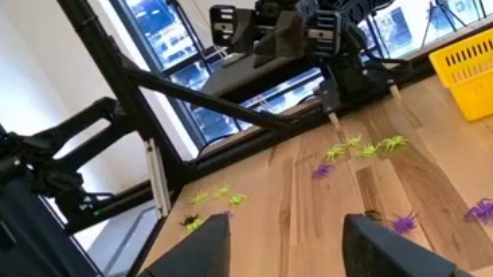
<question>gripper to the purple spider seen at (489, 209): go left or go right?</question>
<answer>I'm going with right.</answer>
<question>Give me the range from the camera to the purple spider seen at (489, 209).</question>
<answer>370 millimetres.</answer>
